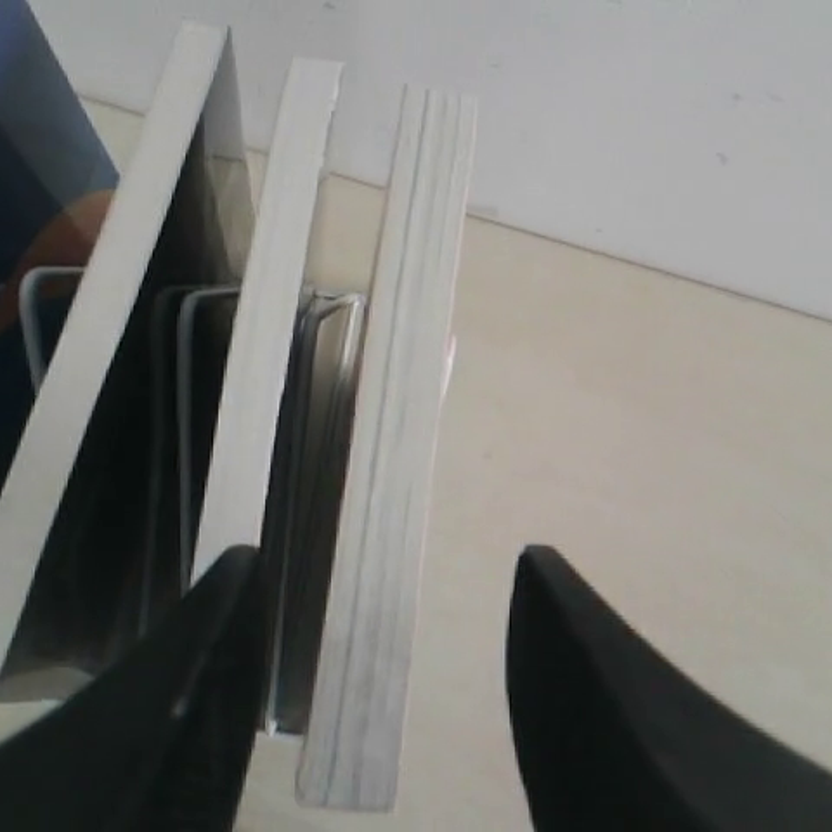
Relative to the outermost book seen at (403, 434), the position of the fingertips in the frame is lower.
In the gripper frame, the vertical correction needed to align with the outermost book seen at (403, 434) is 0.007 meters up.
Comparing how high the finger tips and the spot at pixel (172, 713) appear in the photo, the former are higher.
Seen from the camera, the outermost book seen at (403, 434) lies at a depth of 0.159 meters.
